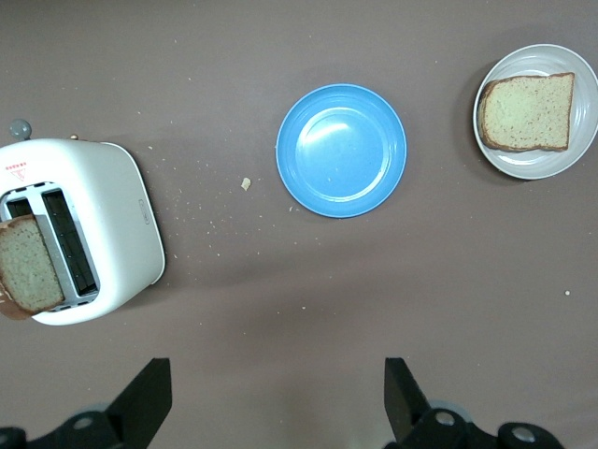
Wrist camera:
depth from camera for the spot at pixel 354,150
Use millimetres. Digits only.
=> 563
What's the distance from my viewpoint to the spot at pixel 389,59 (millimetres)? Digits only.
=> 552
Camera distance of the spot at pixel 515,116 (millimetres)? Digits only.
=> 547
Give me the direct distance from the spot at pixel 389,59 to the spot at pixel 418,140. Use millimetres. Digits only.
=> 132
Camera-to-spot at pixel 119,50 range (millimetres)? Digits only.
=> 538
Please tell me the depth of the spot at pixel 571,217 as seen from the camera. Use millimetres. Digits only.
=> 598
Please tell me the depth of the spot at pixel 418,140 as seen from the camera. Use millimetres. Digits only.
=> 573
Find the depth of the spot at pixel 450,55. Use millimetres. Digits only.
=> 554
